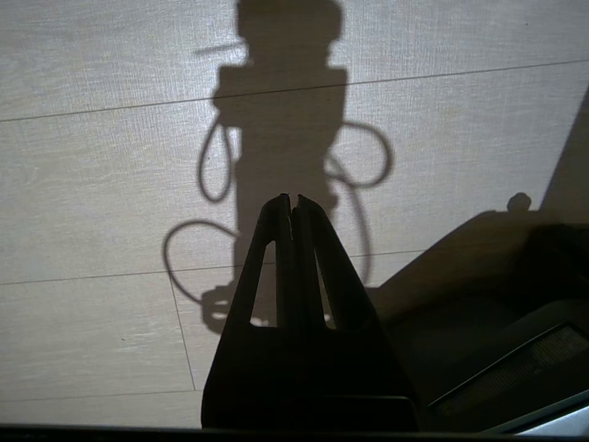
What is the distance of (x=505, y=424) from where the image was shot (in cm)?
27.9

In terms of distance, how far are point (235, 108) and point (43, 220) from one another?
264 mm

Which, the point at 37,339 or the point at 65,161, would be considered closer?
the point at 65,161

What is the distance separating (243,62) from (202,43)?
0.04 m

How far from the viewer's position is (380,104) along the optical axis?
0.42 meters

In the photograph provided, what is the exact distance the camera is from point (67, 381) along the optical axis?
0.55 metres

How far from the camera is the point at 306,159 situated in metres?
0.44

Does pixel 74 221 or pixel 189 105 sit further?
pixel 74 221

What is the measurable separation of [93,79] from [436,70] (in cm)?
34.5

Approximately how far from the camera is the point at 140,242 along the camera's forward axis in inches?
18.20

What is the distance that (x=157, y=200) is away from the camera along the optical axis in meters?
0.44

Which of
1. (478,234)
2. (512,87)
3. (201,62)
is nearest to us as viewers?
(201,62)

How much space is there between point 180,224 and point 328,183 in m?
0.18

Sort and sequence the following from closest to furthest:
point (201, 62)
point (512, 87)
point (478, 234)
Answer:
point (201, 62), point (512, 87), point (478, 234)

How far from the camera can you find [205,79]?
1.307ft

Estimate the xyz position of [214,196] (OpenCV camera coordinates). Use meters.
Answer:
(-0.091, -0.027, 0.446)

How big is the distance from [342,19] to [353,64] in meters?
0.04

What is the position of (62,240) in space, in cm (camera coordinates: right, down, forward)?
(-27.9, 2.4, 45.7)

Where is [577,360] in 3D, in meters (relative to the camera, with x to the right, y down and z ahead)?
(0.185, 0.092, 0.280)

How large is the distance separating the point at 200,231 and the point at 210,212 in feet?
0.09

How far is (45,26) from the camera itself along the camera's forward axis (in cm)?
36.8

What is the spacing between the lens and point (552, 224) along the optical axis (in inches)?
19.21

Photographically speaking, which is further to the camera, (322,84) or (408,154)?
(408,154)
